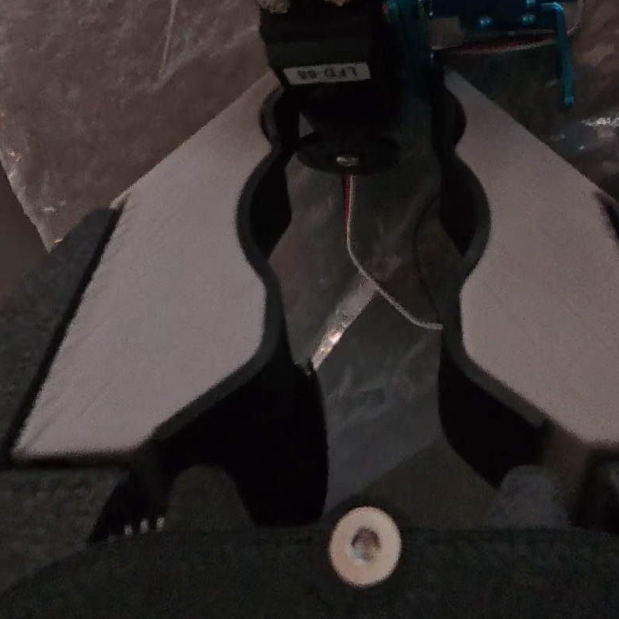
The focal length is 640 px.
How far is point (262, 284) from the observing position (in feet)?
0.273

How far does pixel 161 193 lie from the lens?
0.319 feet

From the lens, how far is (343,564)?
0.192 ft

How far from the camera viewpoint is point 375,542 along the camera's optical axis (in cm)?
6.2

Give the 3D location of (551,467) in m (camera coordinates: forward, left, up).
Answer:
(0.070, -0.025, -0.015)

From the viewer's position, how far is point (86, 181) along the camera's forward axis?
168mm

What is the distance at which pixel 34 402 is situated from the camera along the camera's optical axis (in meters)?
0.075

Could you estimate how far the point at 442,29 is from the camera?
0.140m

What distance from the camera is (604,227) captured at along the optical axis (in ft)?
0.282

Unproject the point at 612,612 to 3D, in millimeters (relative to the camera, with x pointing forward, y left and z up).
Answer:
(54, -23, -22)

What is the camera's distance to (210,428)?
73mm
